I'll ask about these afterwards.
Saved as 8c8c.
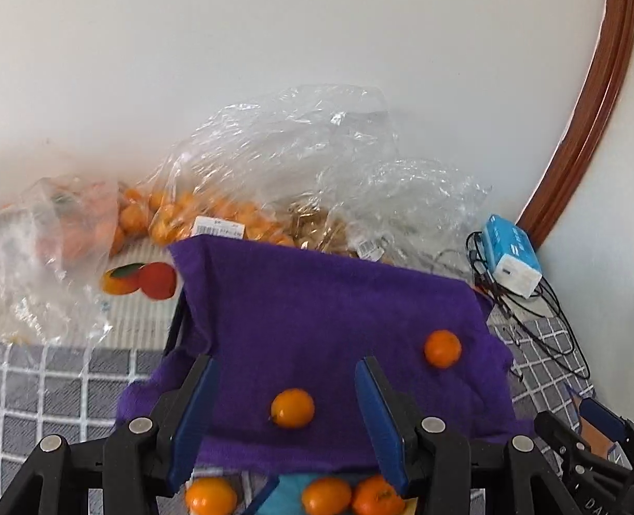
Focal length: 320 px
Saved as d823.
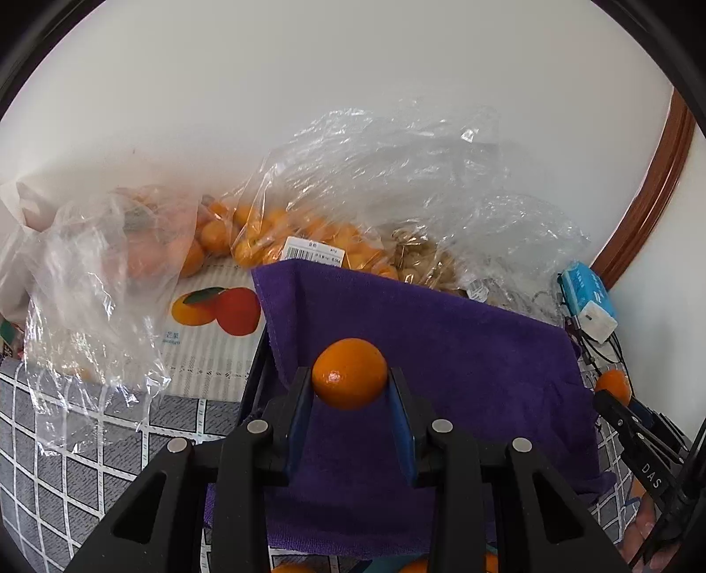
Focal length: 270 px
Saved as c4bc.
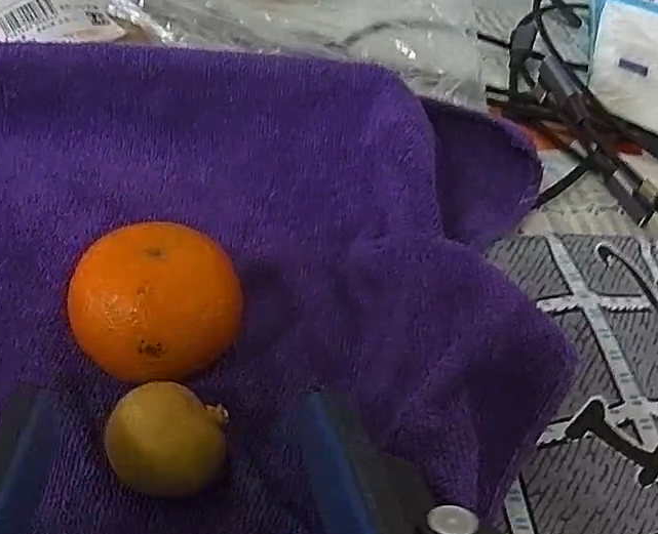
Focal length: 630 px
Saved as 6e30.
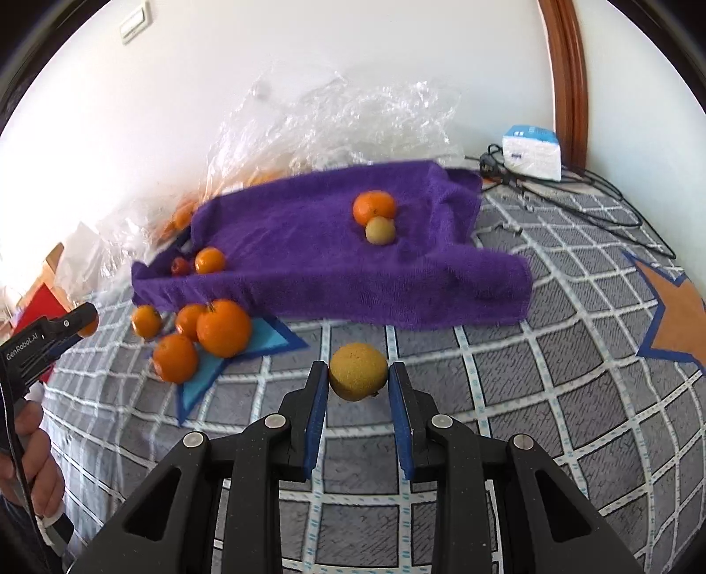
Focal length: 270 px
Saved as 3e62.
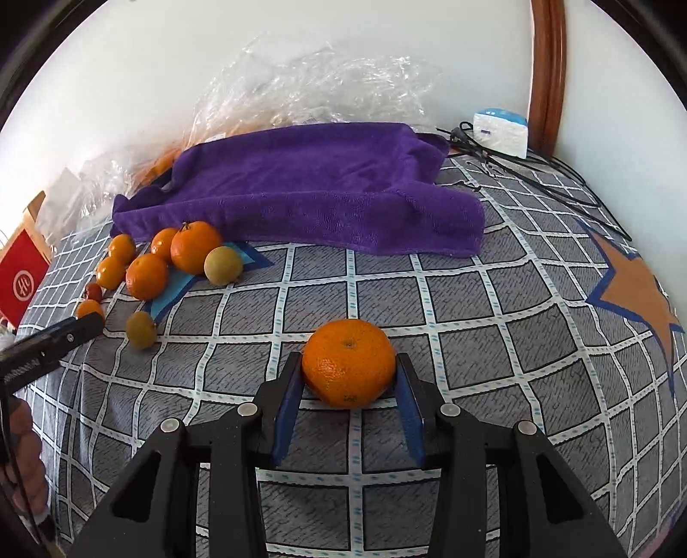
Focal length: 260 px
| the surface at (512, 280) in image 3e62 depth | 0.146 metres |
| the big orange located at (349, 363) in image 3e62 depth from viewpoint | 0.100 metres |
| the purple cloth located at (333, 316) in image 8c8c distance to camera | 0.323 metres |
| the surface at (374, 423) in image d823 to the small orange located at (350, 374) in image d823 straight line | 0.099 metres |
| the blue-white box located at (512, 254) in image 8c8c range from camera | 0.446 metres |
